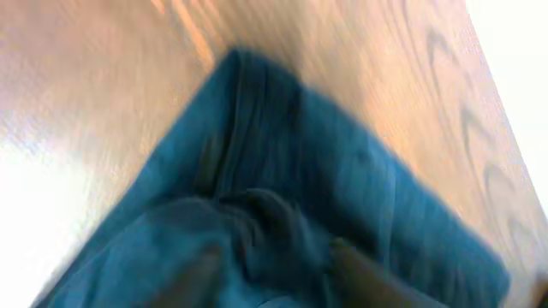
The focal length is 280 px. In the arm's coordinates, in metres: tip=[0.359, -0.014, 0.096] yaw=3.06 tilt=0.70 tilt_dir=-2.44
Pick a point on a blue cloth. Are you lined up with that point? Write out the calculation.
Blue cloth: pixel (269, 180)
Where the gripper would land, going straight down: (193, 206)
Offset right in the picture ≈ 0.058 m
Offset up in the picture ≈ 0.017 m
Picture right, in the arm's axes = (cos(yaw), sin(yaw)) = (cos(3.06), sin(3.06)) = (-0.997, 0.082)
Picture up, in the arm's axes = (-sin(yaw), cos(yaw)) = (-0.082, -0.997)
Move = offset right * picture right + offset up * picture up = 0.058 * (-0.997, 0.082) + 0.017 * (-0.082, -0.997) = (-0.059, -0.012) m
Target = tip + move = (0.359, -0.014) + (-0.059, -0.012) = (0.300, -0.026) m
Length of the move = sqrt((-0.059)^2 + (-0.012)^2) = 0.060 m
Lined up (within 0.02 m)? 0.060 >= 0.02, so no
